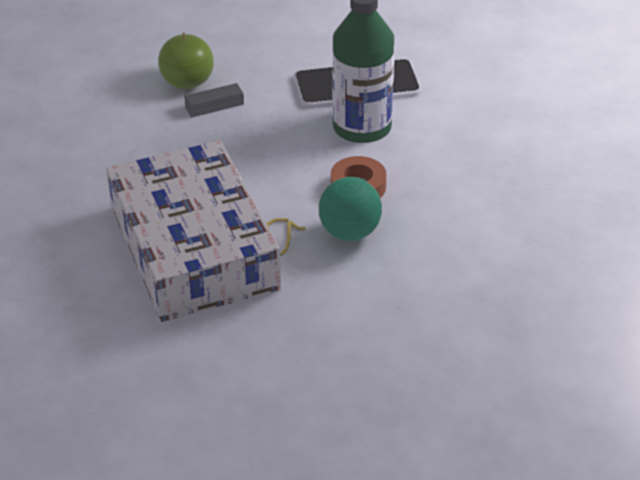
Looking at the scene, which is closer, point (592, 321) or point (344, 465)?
point (344, 465)

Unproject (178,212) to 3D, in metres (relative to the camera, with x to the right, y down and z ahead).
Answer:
(-0.144, -0.028, 1.543)

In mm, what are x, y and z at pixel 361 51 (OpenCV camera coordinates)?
(45, -203, 1637)

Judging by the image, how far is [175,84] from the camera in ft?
5.825

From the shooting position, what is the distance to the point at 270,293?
1537mm

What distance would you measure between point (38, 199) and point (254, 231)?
0.275 meters

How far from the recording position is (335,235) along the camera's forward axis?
1571mm

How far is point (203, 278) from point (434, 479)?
309 mm

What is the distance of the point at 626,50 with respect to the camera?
6.072ft

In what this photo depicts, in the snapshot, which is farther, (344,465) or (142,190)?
(142,190)

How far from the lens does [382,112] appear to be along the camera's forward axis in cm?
169.9

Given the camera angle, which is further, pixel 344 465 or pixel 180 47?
pixel 180 47

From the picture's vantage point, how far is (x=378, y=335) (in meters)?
1.491

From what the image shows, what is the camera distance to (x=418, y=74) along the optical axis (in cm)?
181.7

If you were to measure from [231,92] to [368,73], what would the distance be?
0.620 ft

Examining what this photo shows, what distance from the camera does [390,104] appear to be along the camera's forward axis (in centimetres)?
170.7

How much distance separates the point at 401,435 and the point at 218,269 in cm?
24.9
